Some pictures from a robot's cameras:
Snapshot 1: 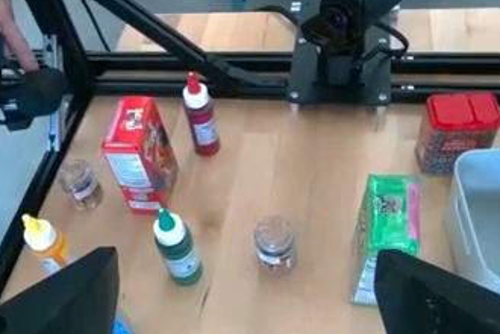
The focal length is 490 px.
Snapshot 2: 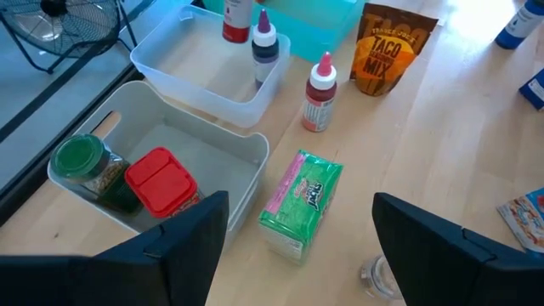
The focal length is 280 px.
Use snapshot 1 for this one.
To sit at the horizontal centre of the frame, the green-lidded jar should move right.
